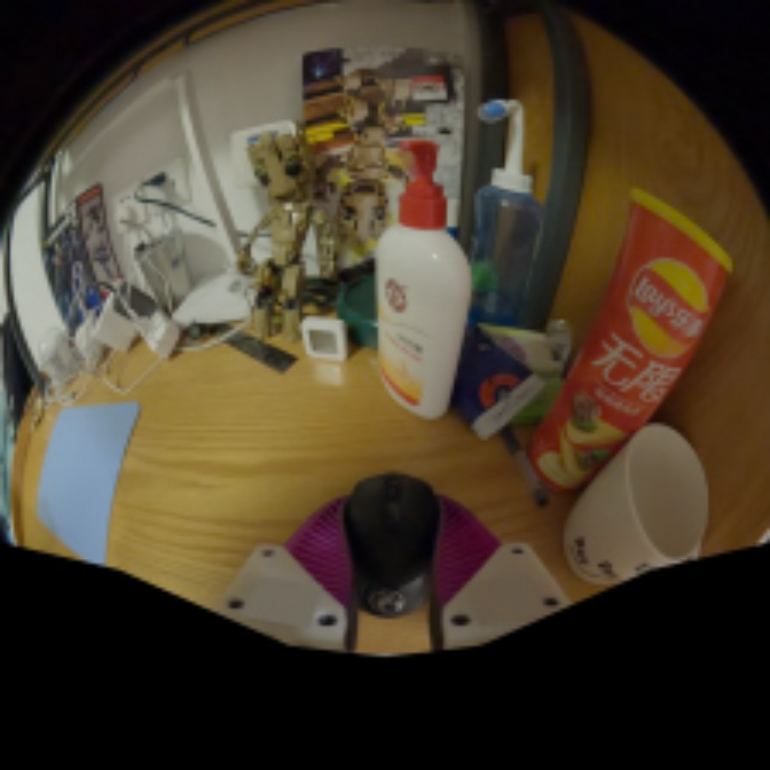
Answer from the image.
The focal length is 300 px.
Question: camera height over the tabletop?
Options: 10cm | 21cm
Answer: 21cm

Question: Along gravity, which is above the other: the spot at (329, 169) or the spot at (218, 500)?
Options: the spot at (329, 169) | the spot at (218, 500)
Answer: the spot at (329, 169)

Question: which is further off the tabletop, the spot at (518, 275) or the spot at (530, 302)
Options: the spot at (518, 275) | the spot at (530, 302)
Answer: the spot at (518, 275)

